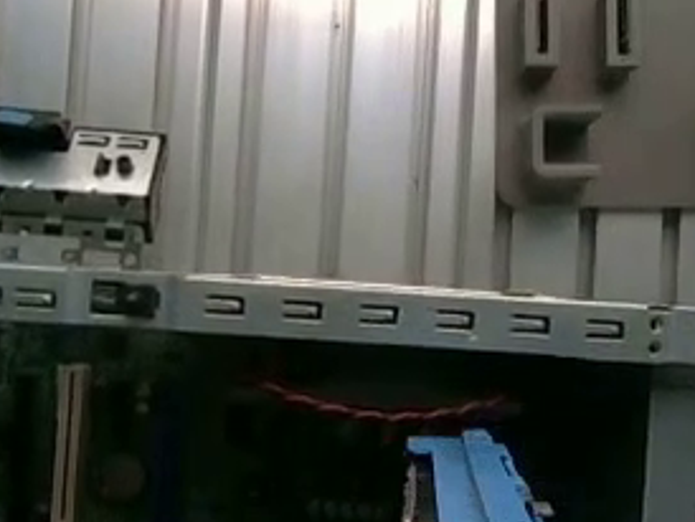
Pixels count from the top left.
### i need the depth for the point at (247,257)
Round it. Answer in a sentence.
It's 47 cm away.

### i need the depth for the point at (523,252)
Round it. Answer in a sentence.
It's 46 cm away.

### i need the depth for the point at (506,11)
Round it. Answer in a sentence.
It's 46 cm away.

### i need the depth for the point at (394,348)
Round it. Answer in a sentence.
It's 31 cm away.

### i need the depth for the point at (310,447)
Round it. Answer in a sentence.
It's 44 cm away.

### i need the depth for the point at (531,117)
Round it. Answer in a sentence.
It's 42 cm away.

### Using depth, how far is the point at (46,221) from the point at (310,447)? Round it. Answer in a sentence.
It comes to 16 cm.

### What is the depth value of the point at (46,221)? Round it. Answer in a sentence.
The point at (46,221) sits about 34 cm away.

